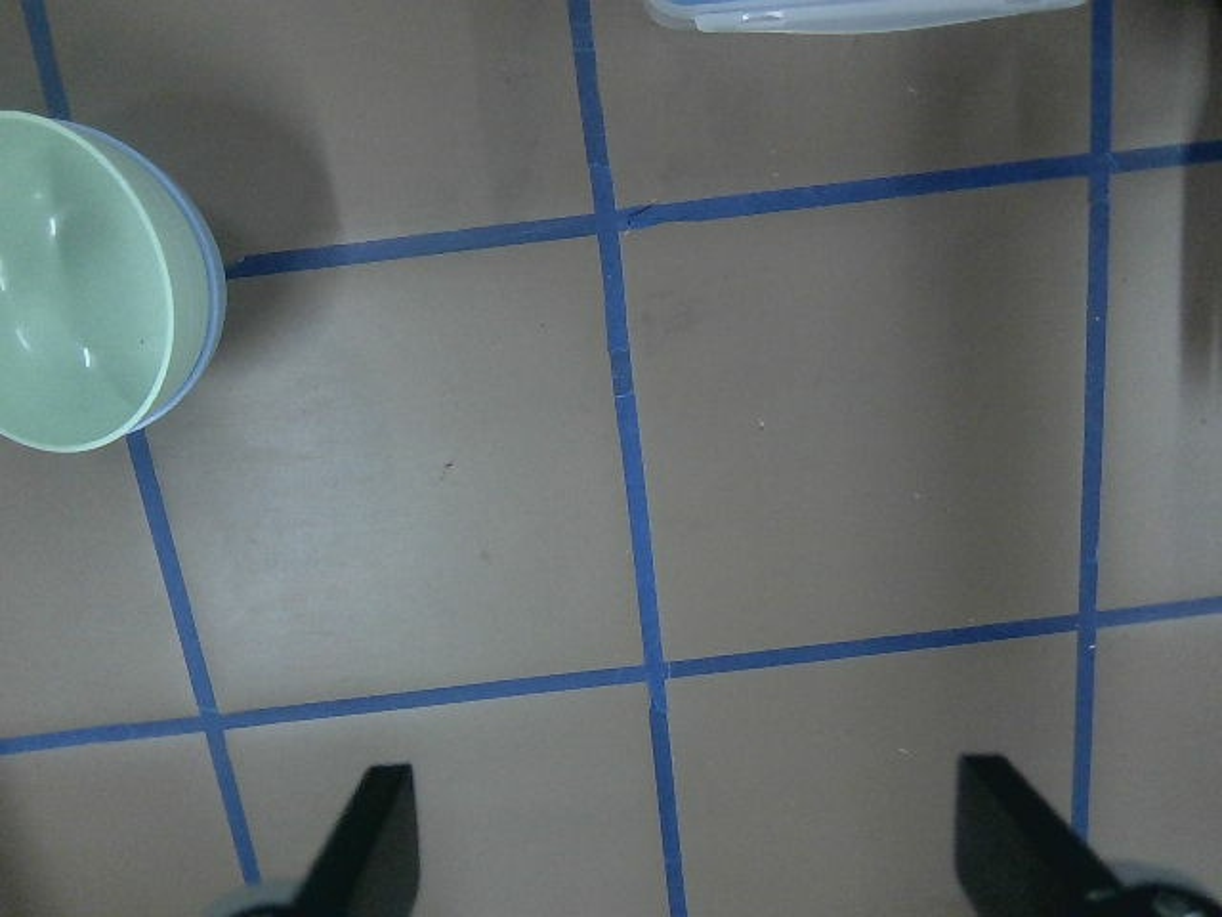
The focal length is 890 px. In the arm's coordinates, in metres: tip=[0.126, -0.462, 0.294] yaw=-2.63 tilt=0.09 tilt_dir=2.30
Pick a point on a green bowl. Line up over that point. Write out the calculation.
Green bowl: at (111, 285)
Spot straight below the gripper: (628, 457)
Gap right in the picture ≈ -0.241 m
Gap up in the picture ≈ 0.093 m
Picture right, in the arm's axes = (cos(yaw), sin(yaw)) = (cos(-2.63), sin(-2.63)) = (-0.872, -0.490)
Picture up, in the arm's axes = (-sin(yaw), cos(yaw)) = (0.490, -0.872)
Move = gap right · picture right + gap up · picture up = -0.241 · (-0.872, -0.490) + 0.093 · (0.490, -0.872) = (0.256, 0.037) m
New position = tip + move = (0.126, -0.462) + (0.256, 0.037) = (0.382, -0.425) m
Length of the move = √(0.256² + 0.037²) = 0.259 m
Already lined up (within 0.02 m)? 0.259 ≥ 0.02, so no
